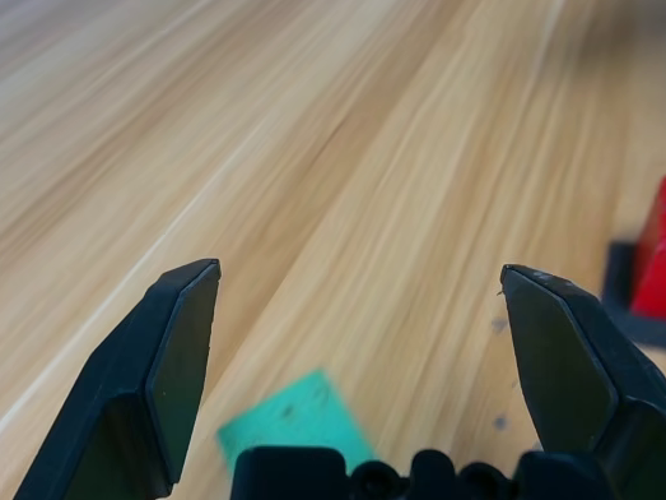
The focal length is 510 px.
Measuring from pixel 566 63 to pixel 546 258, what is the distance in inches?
7.12

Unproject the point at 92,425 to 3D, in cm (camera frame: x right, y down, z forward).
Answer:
(-3.4, 2.5, 6.9)

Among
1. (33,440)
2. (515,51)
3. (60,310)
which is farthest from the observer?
(515,51)

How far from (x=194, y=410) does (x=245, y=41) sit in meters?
0.448

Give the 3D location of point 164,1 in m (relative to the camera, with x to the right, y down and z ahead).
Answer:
(-0.209, -0.309, 0.622)

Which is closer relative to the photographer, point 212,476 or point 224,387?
point 212,476

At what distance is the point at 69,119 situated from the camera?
435 millimetres

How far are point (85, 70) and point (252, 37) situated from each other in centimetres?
18.0

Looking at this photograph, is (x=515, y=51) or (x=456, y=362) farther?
(x=515, y=51)

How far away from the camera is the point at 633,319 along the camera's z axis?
0.197 meters

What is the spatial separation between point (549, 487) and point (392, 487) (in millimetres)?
19

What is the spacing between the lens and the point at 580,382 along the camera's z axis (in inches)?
3.45

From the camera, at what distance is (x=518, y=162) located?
0.276 m

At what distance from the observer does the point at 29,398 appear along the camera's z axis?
0.227m

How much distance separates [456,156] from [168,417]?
24.4cm

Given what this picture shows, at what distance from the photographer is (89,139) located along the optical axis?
0.400 m

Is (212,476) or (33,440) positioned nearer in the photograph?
(212,476)

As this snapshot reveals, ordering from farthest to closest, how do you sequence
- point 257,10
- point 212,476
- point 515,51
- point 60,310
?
point 257,10
point 515,51
point 60,310
point 212,476

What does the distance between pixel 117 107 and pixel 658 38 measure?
0.415m

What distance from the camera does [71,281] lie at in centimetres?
28.1

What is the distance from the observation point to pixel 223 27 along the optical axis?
519mm

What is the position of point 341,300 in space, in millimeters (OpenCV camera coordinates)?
(4, 23, 233)

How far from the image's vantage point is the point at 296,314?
232 millimetres
